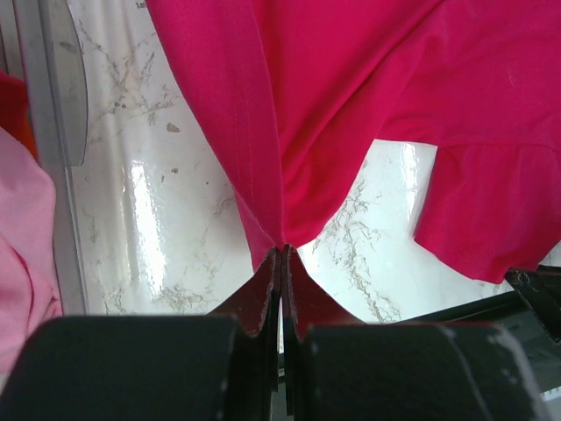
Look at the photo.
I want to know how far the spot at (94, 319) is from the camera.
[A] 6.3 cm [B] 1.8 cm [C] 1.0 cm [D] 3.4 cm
[D]
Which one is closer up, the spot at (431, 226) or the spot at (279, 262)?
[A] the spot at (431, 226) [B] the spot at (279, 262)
[B]
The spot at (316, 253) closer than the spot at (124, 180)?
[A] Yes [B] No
[B]
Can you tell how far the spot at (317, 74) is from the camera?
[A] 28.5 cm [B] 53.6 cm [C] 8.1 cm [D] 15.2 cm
[A]
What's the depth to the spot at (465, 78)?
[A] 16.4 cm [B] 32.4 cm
[B]
